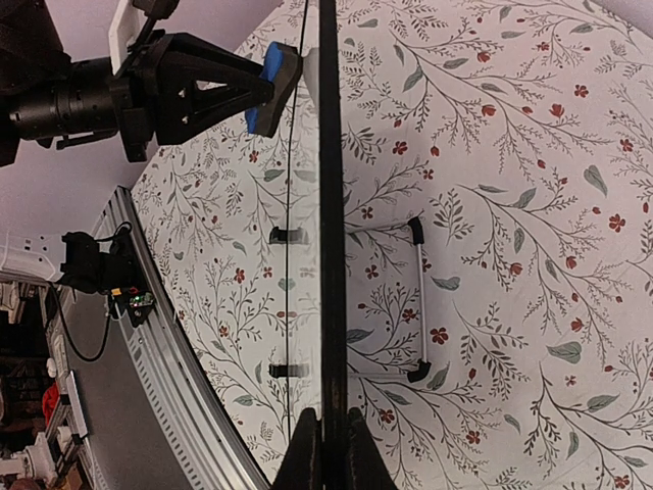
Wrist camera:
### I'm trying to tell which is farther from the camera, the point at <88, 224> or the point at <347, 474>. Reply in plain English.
The farther one is the point at <88, 224>.

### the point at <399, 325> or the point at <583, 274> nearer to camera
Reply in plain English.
The point at <583, 274> sits closer.

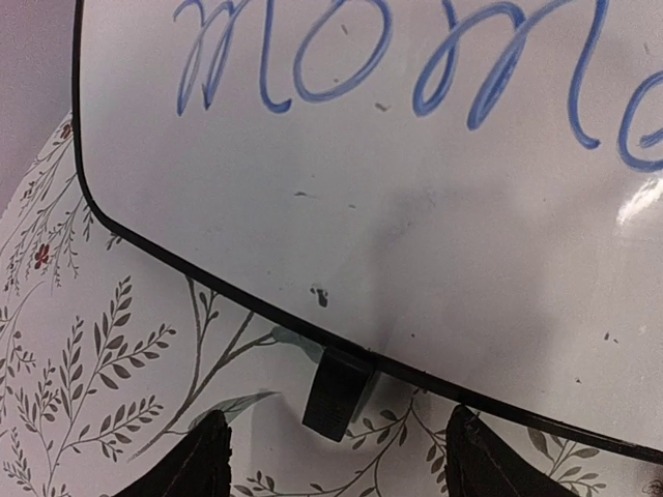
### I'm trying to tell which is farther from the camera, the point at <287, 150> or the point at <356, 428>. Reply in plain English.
The farther one is the point at <356, 428>.

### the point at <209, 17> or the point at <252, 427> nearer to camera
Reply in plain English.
The point at <209, 17> sits closer.

